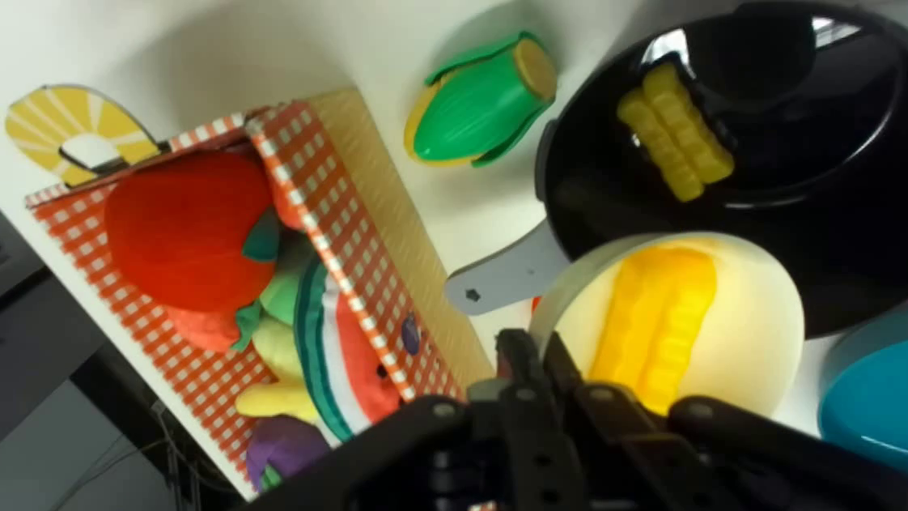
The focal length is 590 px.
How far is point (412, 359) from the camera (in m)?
0.30
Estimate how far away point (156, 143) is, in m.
0.24
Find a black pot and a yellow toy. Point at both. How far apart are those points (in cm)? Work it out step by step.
Black pot: pixel (795, 206), depth ≈ 24.1 cm
Yellow toy: pixel (653, 324), depth ≈ 18.2 cm
Offset across the image ≈ 9.2 cm
Depth offset = 24.1 − 18.2 = 5.9 cm
Distance = √(offset across the image² + depth offset²) = √(9.2² + 5.9²) = 10.9 cm
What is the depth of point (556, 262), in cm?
24.1
